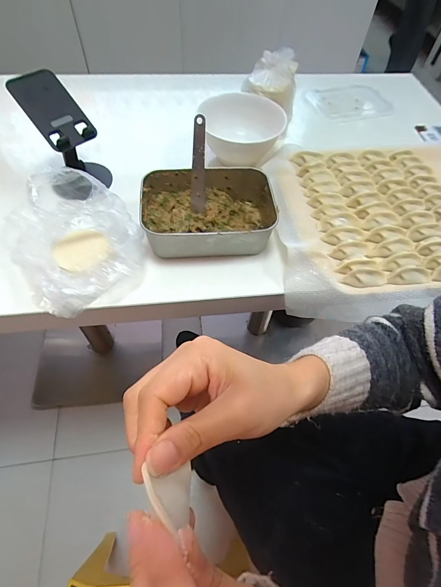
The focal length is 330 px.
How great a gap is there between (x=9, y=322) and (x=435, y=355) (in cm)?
46.7

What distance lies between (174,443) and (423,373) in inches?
10.35

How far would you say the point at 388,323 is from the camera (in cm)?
33.9

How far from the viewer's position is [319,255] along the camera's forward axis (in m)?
0.440

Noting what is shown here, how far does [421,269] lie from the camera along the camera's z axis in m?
0.440

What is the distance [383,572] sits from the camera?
1.124 ft

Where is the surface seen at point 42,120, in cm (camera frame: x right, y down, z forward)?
(-24.7, -23.9, 45.4)

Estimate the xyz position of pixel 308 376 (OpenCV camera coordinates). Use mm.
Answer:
(63, 60, 235)

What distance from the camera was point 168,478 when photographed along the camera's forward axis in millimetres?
168

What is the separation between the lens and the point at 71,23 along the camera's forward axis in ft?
6.080

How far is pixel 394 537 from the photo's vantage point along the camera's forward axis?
351 mm

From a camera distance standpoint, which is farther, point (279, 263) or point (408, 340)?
point (279, 263)

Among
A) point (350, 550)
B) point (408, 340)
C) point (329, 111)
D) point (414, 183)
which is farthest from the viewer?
point (329, 111)

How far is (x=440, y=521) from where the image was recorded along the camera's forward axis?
0.266 m

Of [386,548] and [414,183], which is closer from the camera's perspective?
[386,548]

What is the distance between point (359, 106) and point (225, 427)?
77.2 cm

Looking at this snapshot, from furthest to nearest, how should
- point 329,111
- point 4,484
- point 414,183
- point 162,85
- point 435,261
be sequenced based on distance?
point 4,484, point 162,85, point 329,111, point 414,183, point 435,261

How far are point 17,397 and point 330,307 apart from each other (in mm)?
1068

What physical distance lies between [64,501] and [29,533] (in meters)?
0.118

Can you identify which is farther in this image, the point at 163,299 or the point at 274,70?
the point at 274,70

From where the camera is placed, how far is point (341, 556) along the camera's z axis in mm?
376

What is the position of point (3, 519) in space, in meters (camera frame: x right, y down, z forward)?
(-0.604, 0.627, 0.909)
